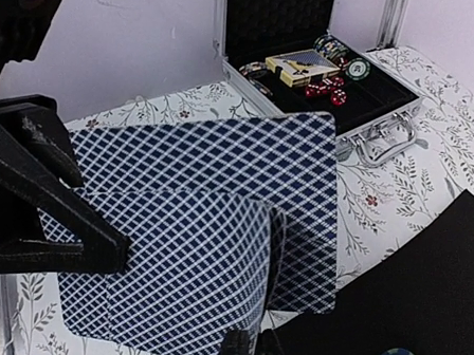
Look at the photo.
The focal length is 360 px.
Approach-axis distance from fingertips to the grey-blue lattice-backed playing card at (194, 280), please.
0.8 in
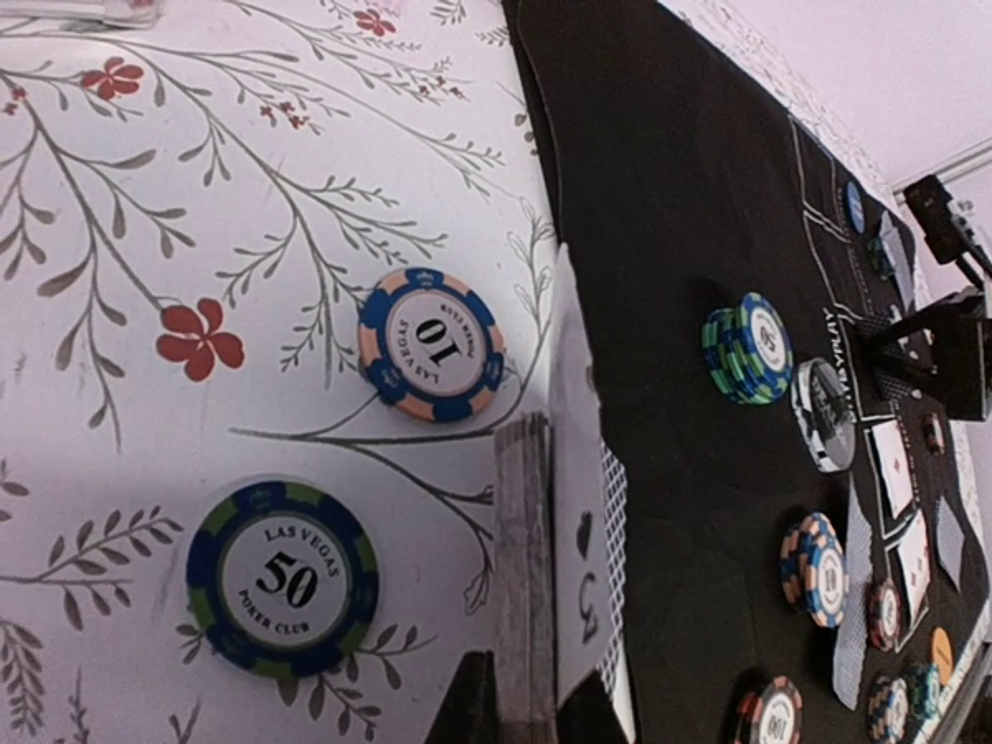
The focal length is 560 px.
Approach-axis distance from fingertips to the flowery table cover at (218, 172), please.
2.5 in
